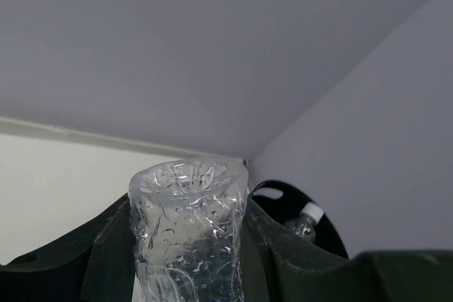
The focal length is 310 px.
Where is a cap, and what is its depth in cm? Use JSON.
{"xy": [311, 208], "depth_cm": 49.5}
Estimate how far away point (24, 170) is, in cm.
53.0
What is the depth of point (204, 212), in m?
0.134
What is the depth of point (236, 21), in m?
0.536
